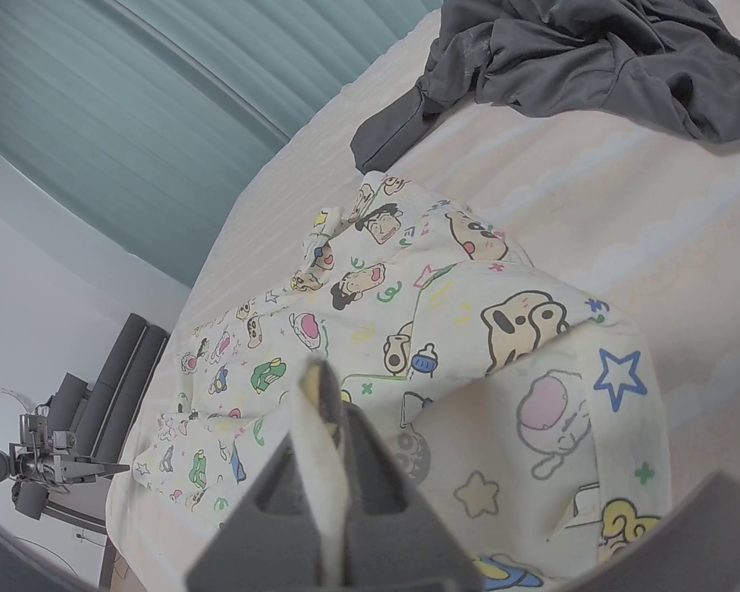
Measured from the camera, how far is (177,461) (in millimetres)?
286

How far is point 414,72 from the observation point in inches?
18.22

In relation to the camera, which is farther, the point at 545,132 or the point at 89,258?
the point at 89,258

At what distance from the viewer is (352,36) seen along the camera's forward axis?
95.7 centimetres

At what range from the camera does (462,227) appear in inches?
6.86

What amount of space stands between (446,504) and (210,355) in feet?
1.339

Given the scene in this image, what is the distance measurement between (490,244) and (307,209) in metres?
0.370

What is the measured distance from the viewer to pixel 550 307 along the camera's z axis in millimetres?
115

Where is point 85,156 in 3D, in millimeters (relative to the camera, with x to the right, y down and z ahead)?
(-1902, -906, 1118)

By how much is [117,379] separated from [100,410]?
258mm

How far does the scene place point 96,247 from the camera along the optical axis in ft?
5.090

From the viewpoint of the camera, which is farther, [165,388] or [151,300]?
[151,300]

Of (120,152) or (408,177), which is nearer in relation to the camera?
(408,177)

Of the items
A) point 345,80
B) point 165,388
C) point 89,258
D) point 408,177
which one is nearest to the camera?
point 408,177

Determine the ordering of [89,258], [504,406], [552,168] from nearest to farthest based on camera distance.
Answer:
1. [504,406]
2. [552,168]
3. [89,258]

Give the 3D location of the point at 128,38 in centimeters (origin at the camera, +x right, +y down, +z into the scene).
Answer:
(-119.1, -130.5, 70.8)

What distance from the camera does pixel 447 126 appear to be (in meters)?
0.284

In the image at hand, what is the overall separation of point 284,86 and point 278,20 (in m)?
0.325

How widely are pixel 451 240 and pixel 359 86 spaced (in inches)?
33.88

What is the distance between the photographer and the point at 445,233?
0.178m

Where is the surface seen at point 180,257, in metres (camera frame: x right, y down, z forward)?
(-1.570, -0.291, 1.963)

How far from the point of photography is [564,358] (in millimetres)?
122

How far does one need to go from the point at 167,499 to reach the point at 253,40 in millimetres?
1626
